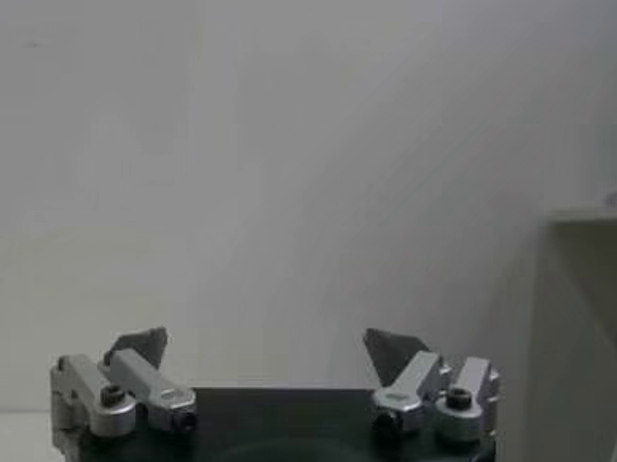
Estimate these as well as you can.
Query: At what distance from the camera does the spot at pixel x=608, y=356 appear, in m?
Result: 0.815 m.
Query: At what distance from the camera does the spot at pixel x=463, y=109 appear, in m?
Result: 0.756 m.
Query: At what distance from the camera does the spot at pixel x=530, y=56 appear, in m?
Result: 0.777 m.
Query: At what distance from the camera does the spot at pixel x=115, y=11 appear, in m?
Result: 0.642 m.
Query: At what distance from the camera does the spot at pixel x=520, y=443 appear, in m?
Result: 0.787 m.
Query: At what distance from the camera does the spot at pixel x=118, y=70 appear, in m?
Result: 0.644 m.
